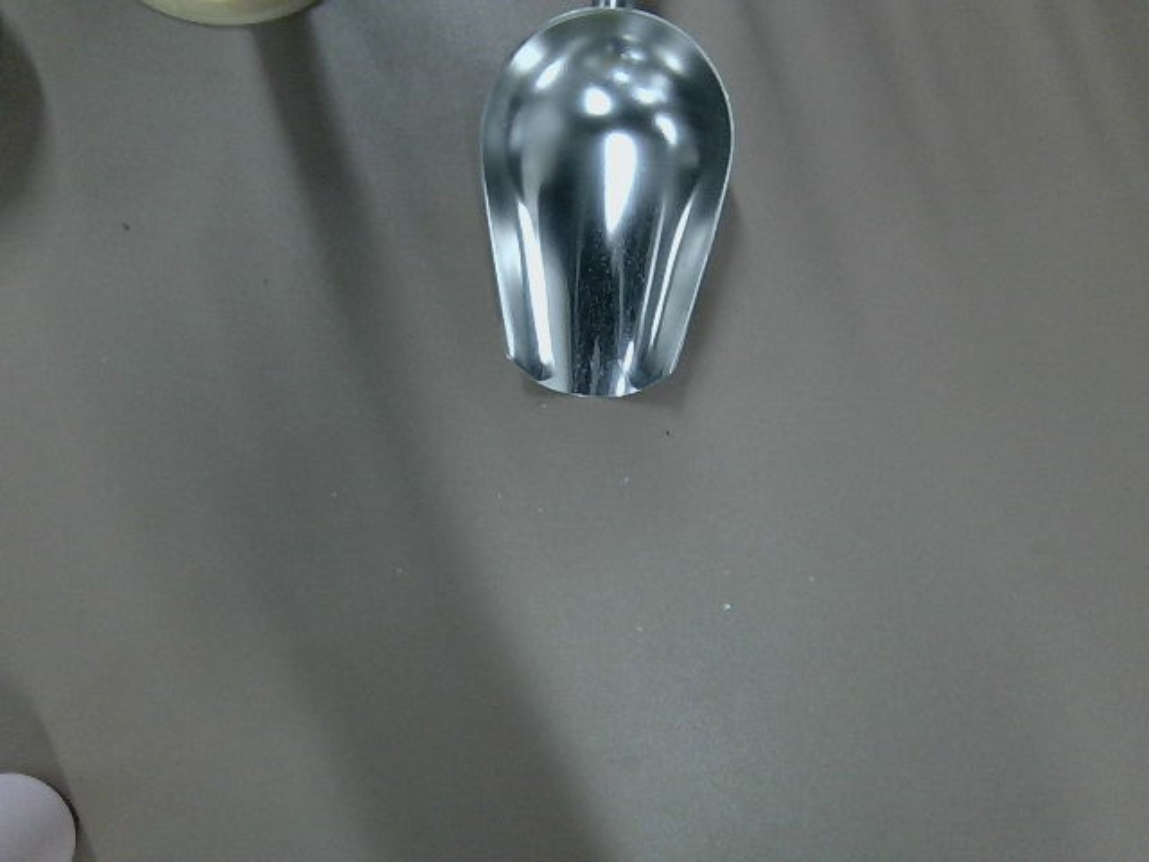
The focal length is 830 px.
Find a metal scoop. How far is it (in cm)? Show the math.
Pixel: (607, 130)
Opposite edges: (487, 198), (722, 198)
Apparent span = 722 − 487 = 235 px
Real span ≈ 9.2 cm
Distance from the camera = focal length × real span / apparent span = 830 × 9.2 / 235 = 32.5 cm
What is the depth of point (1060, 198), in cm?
35.5
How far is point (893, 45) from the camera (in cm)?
35.4
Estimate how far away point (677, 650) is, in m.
0.362
